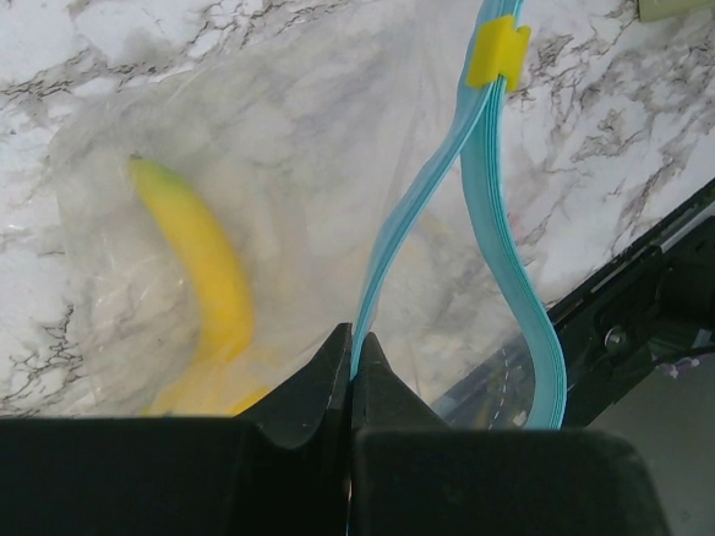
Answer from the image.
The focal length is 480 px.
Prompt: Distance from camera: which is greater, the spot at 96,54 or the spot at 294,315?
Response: the spot at 294,315

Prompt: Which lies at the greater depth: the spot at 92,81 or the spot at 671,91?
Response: the spot at 671,91

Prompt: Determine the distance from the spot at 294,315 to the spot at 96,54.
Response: 19.6 centimeters

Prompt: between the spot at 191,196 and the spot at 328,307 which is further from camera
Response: the spot at 328,307

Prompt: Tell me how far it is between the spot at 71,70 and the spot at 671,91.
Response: 49.7 centimeters

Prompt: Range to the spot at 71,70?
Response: 27.0 centimeters

